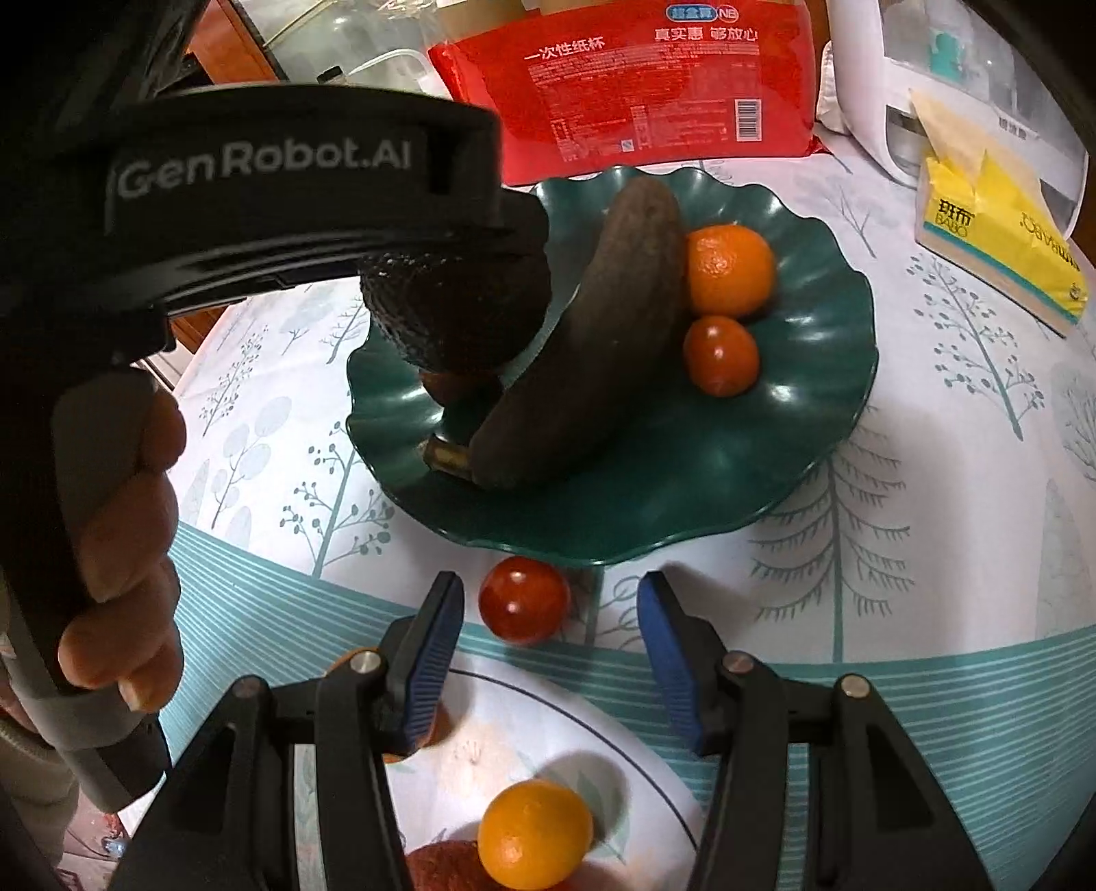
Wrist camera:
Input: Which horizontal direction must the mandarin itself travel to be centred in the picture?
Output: left
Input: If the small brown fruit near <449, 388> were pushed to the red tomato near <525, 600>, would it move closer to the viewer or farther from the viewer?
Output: closer
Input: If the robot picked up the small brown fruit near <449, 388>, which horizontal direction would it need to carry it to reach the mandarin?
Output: right
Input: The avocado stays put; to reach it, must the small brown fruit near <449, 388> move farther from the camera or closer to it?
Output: closer
